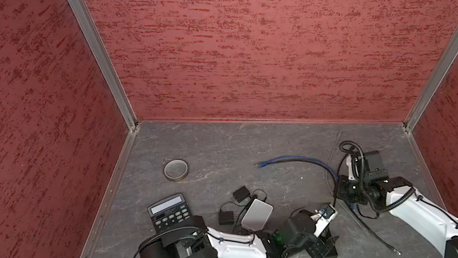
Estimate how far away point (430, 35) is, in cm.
97.8
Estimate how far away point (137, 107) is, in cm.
121.7
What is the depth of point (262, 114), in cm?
125.3
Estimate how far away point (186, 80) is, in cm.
110.6
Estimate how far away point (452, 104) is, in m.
1.023
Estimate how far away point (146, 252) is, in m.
0.496
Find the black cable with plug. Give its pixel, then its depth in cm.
(395, 250), 88.4 cm
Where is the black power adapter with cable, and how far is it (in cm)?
(225, 218), 95.7 cm
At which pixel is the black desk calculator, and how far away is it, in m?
(172, 211), 0.944 m
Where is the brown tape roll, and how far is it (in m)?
(176, 170), 1.084 m
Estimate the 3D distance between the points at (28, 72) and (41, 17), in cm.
16.1
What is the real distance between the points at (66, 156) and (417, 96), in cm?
127.4
